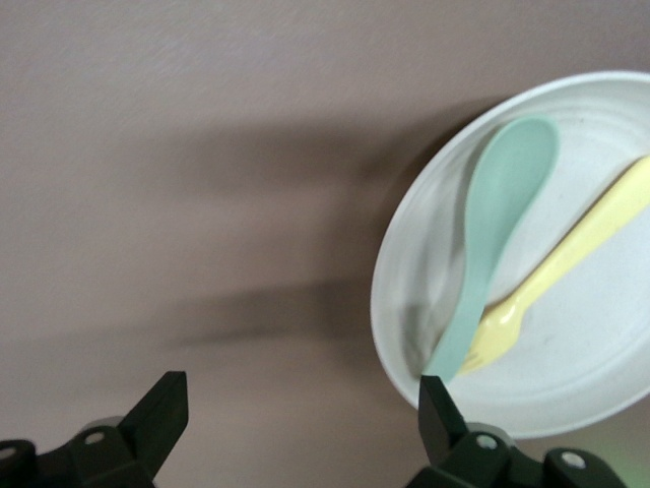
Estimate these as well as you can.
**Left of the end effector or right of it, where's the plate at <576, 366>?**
right

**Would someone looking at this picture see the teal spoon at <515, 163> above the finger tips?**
yes

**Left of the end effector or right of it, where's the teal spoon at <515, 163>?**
right

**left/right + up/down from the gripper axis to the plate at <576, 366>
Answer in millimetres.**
168 millimetres right and 20 millimetres down

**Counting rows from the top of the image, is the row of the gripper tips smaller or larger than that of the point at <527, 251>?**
larger

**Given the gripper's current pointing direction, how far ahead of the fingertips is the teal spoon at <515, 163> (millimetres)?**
around 29 millimetres

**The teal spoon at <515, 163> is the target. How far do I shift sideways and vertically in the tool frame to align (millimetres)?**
98 millimetres right and 100 millimetres up

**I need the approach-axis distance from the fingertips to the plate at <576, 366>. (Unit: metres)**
around 0.083 metres

